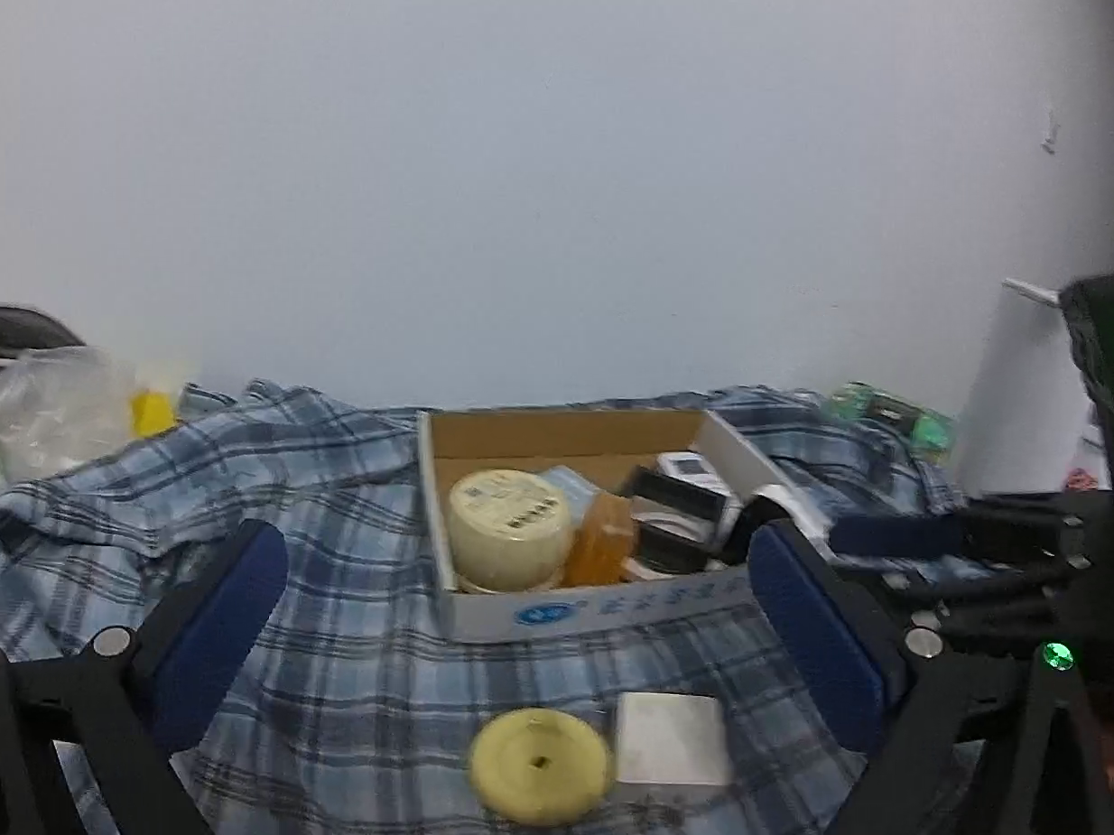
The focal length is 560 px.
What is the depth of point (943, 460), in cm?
40.0
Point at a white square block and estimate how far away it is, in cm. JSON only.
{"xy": [673, 739], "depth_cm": 18.3}
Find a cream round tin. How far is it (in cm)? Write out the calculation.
Position in the image: (513, 524)
Opposite edges: (446, 530), (575, 530)
Apparent size = 575 − 446 = 129 px
Actual size ≈ 6.7 cm
Distance from the camera = focal length × actual size ÷ apparent size = 560 × 6.7 ÷ 129 = 29.1 cm
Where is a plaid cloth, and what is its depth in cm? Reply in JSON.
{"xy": [303, 655], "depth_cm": 22.9}
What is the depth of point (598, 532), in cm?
26.4
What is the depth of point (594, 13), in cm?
40.1
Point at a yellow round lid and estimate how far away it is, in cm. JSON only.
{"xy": [541, 754], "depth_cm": 18.7}
